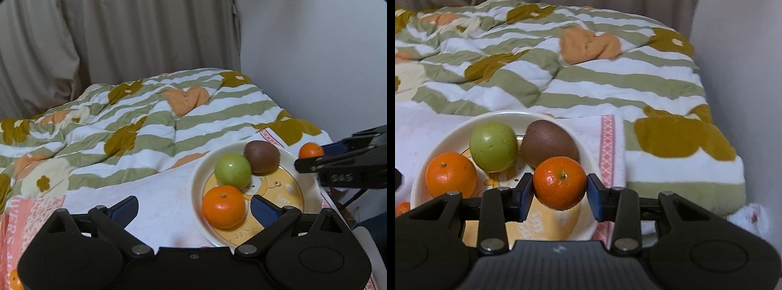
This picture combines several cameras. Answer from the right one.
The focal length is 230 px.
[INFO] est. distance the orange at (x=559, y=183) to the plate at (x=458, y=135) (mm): 185
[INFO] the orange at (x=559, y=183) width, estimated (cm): 3.1
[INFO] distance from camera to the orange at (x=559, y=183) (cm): 12.4
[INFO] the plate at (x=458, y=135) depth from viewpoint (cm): 26.2
